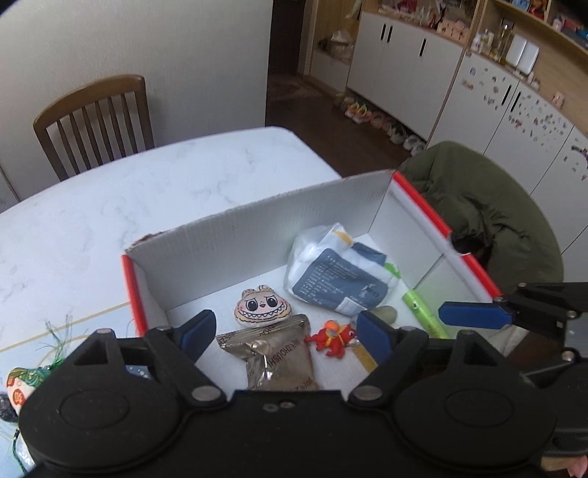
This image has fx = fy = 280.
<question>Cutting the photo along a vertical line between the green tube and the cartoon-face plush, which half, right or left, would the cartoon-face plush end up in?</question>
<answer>left</answer>
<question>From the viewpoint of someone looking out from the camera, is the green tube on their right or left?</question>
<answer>right</answer>
